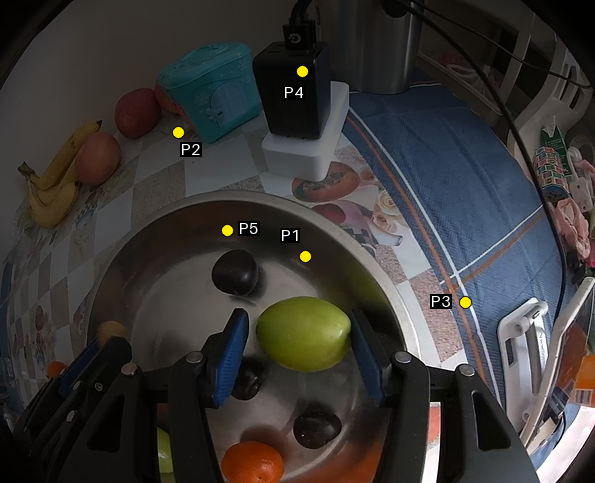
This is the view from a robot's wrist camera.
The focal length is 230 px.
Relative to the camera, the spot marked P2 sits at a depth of 216 mm.
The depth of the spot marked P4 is 92 mm.
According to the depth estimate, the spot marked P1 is 135 mm from the camera.
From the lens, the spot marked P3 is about 124 mm away.
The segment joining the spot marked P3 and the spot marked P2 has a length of 326 mm.
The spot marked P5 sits 144 mm from the camera.
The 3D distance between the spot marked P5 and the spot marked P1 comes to 54 mm.
